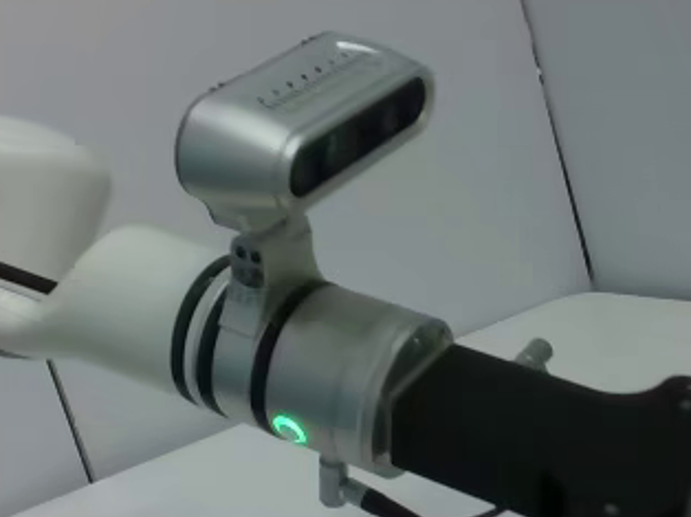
what is distance of the surface at (137, 168) to the camera
Answer in a sentence. Answer: The range from the camera to the surface at (137, 168) is 87.5 cm.
what is distance of the surface at (148, 513) to the camera
Answer in a sentence. Answer: The picture puts the surface at (148, 513) at a depth of 78.0 cm.
What's the camera depth reading for the surface at (476, 421)? Answer in a sentence. Answer: Relative to the camera, the surface at (476, 421) sits at a depth of 40.5 cm.
Figure out whether the surface at (507, 80) or the surface at (91, 515) is nearer the camera. Answer in a sentence. Answer: Comparing the surface at (91, 515) and the surface at (507, 80), the smaller distance from the camera belongs to the surface at (91, 515).
Need depth of the surface at (31, 137) from the camera. Answer in a sentence. Answer: The surface at (31, 137) sits 51.5 cm from the camera.
